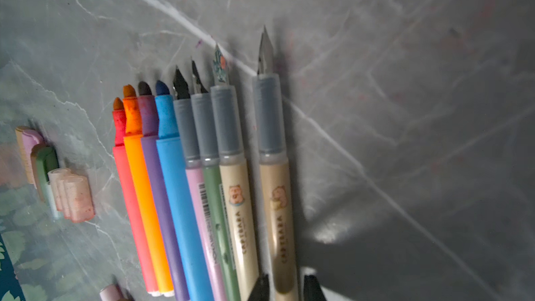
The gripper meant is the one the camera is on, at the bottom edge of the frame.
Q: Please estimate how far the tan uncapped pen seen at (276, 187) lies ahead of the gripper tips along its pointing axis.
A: 0.014 meters
